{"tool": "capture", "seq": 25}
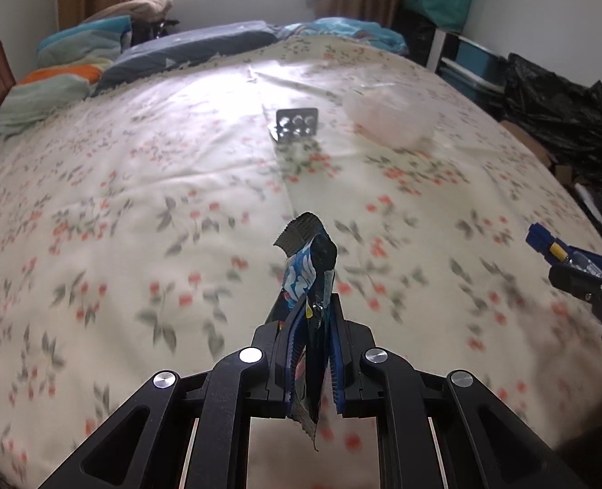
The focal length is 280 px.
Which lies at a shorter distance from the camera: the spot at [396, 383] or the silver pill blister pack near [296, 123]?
The spot at [396, 383]
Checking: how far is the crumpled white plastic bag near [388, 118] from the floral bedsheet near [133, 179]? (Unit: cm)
33.6 centimetres
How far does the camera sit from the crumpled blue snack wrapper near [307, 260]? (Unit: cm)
11.5 centimetres
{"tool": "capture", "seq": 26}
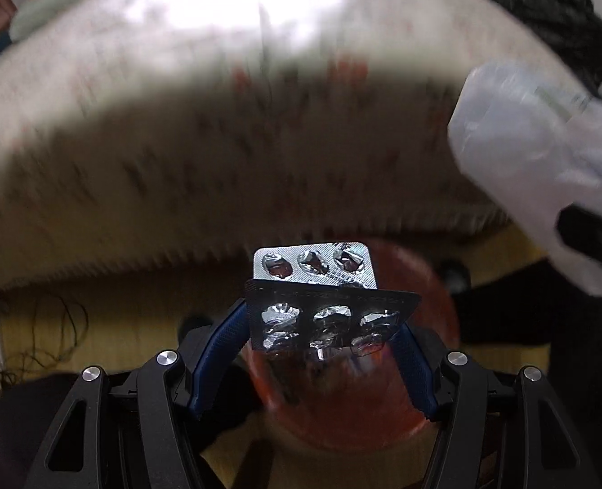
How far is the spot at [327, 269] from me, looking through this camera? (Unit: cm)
12.8 centimetres
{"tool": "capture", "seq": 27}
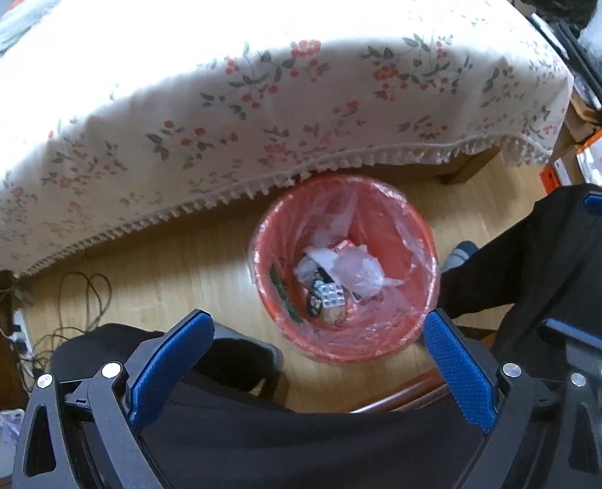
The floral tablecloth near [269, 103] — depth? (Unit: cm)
26.5 centimetres
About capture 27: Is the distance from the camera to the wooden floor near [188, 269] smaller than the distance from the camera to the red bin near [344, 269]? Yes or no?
No
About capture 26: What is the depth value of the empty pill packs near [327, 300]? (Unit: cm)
8.9 centimetres
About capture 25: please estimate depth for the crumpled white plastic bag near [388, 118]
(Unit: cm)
31.0 centimetres
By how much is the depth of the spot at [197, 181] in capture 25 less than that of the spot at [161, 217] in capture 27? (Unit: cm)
14.2 centimetres
